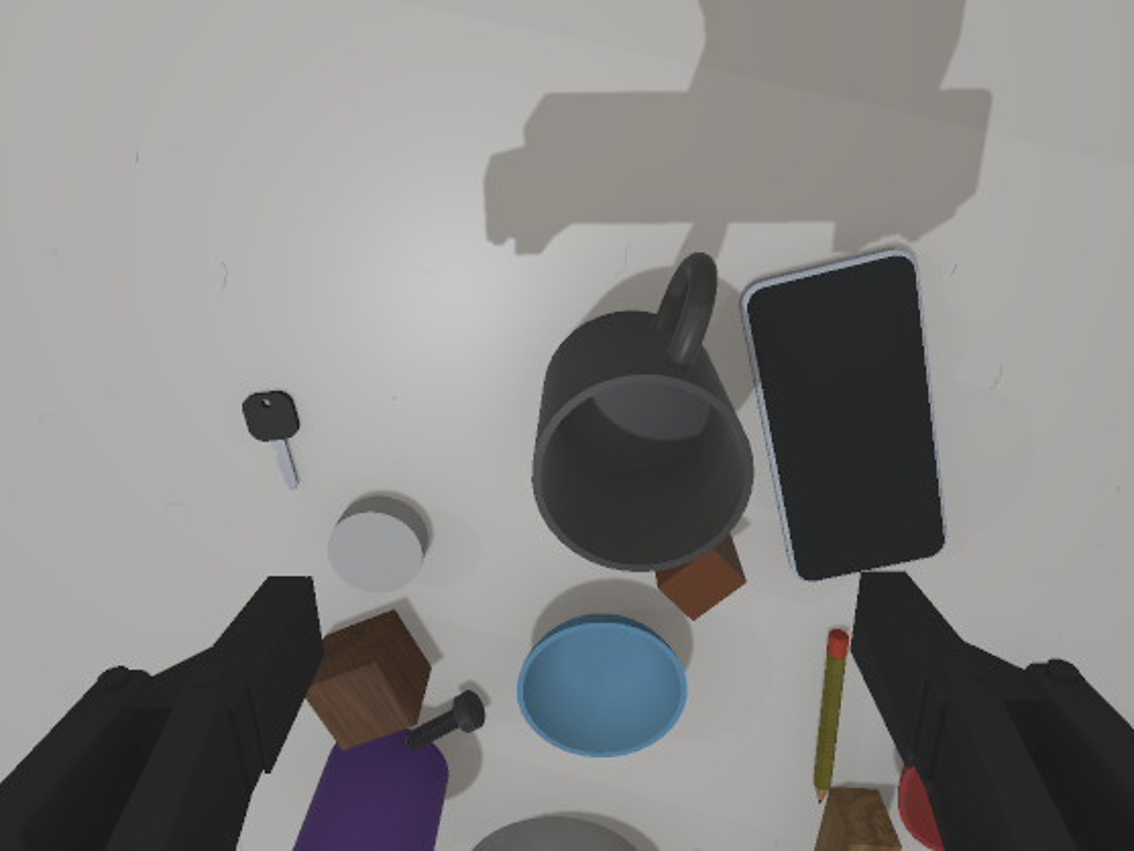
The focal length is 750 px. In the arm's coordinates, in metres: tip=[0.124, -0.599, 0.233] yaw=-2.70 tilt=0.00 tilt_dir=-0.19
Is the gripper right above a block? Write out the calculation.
Block: at (703, 579)
Where the gripper would land: (585, 340)
Offset right in the image ≈ 0.050 m
Offset up in the image ≈ -0.099 m
Image right, in the arm's axes = (cos(yaw), sin(yaw)) = (cos(-2.70), sin(-2.70)) = (-0.904, -0.427)
Image up, in the arm's axes = (-sin(yaw), cos(yaw)) = (0.427, -0.904)
Move = offset right * image right + offset up * image up = 0.050 * (-0.904, -0.427) + (-0.099) * (0.427, -0.904) = (-0.087, 0.068) m
Goal = tip + move = (0.124, -0.599) + (-0.087, 0.068) = (0.037, -0.531) m
Distance to move = sqrt((-0.087)^2 + 0.068^2) = 0.110 m
Lined up (within 0.02 m)? 0.110 >= 0.02, so no
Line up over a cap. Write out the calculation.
Cap: at (377, 544)
Where the gripper would land: (585, 340)
Offset right in the image ≈ -0.095 m
Offset up in the image ≈ -0.094 m
Image right, in the arm's axes = (cos(yaw), sin(yaw)) = (cos(-2.70), sin(-2.70)) = (-0.904, -0.427)
Image up, in the arm's axes = (-sin(yaw), cos(yaw)) = (0.427, -0.904)
Move = offset right * image right + offset up * image up = -0.095 * (-0.904, -0.427) + (-0.094) * (0.427, -0.904) = (0.046, 0.126) m
Goal = tip + move = (0.124, -0.599) + (0.046, 0.126) = (0.170, -0.473) m
Distance to move = sqrt(0.046^2 + 0.126^2) = 0.134 m
Lined up already (within 0.02 m)? 0.134 >= 0.02, so no
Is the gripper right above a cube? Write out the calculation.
Cube: at (369, 681)
Where the gripper would land: (585, 340)
Offset right in the image ≈ -0.099 m
Offset up in the image ≈ -0.149 m
Image right, in the arm's axes = (cos(yaw), sin(yaw)) = (cos(-2.70), sin(-2.70)) = (-0.904, -0.427)
Image up, in the arm's axes = (-sin(yaw), cos(yaw)) = (0.427, -0.904)
Move = offset right * image right + offset up * image up = -0.099 * (-0.904, -0.427) + (-0.149) * (0.427, -0.904) = (0.026, 0.177) m
Goal = tip + move = (0.124, -0.599) + (0.026, 0.177) = (0.150, -0.422) m
Distance to move = sqrt(0.026^2 + 0.177^2) = 0.179 m
Lined up (within 0.02 m)? 0.179 >= 0.02, so no
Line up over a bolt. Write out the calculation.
Bolt: at (459, 715)
Where the gripper would land: (585, 340)
Offset right in the image ≈ -0.064 m
Offset up in the image ≈ -0.192 m
Image right, in the arm's axes = (cos(yaw), sin(yaw)) = (cos(-2.70), sin(-2.70)) = (-0.904, -0.427)
Image up, in the arm's axes = (-sin(yaw), cos(yaw)) = (0.427, -0.904)
Move = offset right * image right + offset up * image up = -0.064 * (-0.904, -0.427) + (-0.192) * (0.427, -0.904) = (-0.024, 0.201) m
Goal = tip + move = (0.124, -0.599) + (-0.024, 0.201) = (0.100, -0.398) m
Distance to move = sqrt((-0.024)^2 + 0.201^2) = 0.202 m
Lined up already (within 0.02 m)? 0.202 >= 0.02, so no
